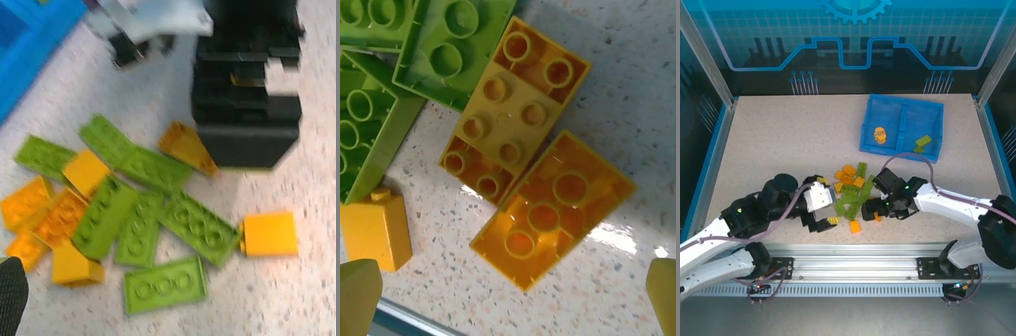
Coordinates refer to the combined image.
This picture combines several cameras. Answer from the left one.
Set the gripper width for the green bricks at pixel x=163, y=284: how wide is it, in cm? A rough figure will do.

3 cm

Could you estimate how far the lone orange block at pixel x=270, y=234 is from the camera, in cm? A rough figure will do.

28 cm

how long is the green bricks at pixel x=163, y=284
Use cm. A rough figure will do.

7 cm

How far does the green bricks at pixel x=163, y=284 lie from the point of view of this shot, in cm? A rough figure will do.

28 cm

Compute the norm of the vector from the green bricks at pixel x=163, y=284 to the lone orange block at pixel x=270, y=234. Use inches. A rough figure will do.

4 in

